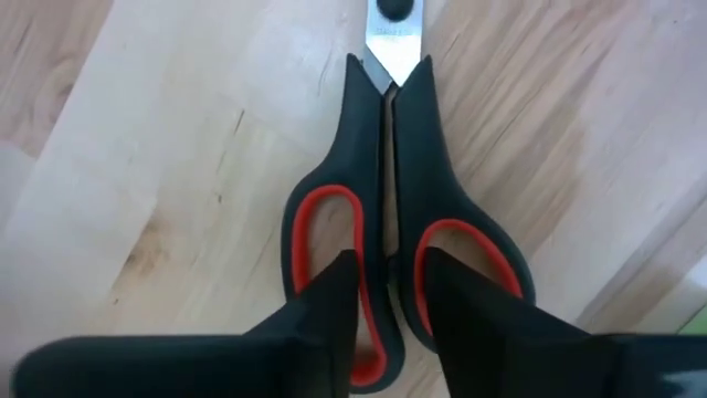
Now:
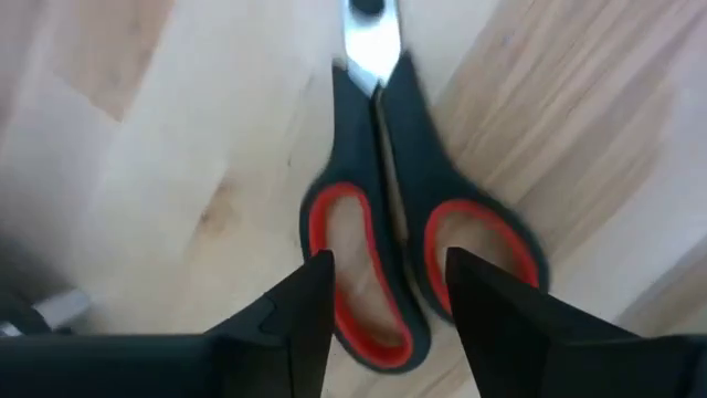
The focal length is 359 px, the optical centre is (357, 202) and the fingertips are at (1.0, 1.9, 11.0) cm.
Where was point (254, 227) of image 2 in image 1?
[184, 267]
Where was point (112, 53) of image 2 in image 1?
[27, 85]
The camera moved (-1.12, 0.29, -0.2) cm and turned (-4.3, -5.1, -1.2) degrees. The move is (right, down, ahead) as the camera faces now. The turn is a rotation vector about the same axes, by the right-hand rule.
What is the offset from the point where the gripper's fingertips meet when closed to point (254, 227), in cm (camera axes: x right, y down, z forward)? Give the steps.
In image 1: (184, 267)
Lens distortion: small
Without the rotation = (184, 267) rotated by (4.3, 5.1, 1.2) degrees = (222, 234)
Shift in x = 222 - 254 = -32 px
Pixels from centre = 222 - 357 = -135 px
Depth = (focal length * move right - pixels from centre * move ahead) / shift = (359 * (-1.12) - (-135) * (-0.2)) / (-32) = (-402.08 - 27) / (-32) = -429.08 / (-32) = 13.4 cm
Right of the camera = (x - centre x) * depth / focal length = (254 - 357) * 13.4 / 359 = -3.8 cm
Down from the camera = (y - centre y) * depth / focal length = (227 - 202) * 13.4 / 359 = 0.9 cm
From the fingertips = (right, down, depth) - fingertips = (-3.8, 0.9, 13.4) - (1.0, 1.9, 11.0) = (-4.8, -1.0, 2.4) cm
Between the fingers? no
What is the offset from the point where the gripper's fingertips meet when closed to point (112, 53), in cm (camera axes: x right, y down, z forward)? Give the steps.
In image 1: (27, 85)
Lens distortion: small
Without the rotation = (27, 85) rotated by (4.3, 5.1, 1.2) degrees = (76, 58)
Shift in x = 76 - 112 = -36 px
Pixels from centre = 76 - 357 = -281 px
Depth = (focal length * move right - pixels from centre * move ahead) / shift = (359 * (-1.12) - (-281) * (-0.2)) / (-36) = (-402.08 - 56.2) / (-36) = -458.28 / (-36) = 12.7 cm
Right of the camera = (x - centre x) * depth / focal length = (112 - 357) * 12.7 / 359 = -8.7 cm
Down from the camera = (y - centre y) * depth / focal length = (53 - 202) * 12.7 / 359 = -5.3 cm
From the fingertips = (right, down, depth) - fingertips = (-8.7, -5.3, 12.7) - (1.0, 1.9, 11.0) = (-9.7, -7.2, 1.7) cm
Between the fingers? no
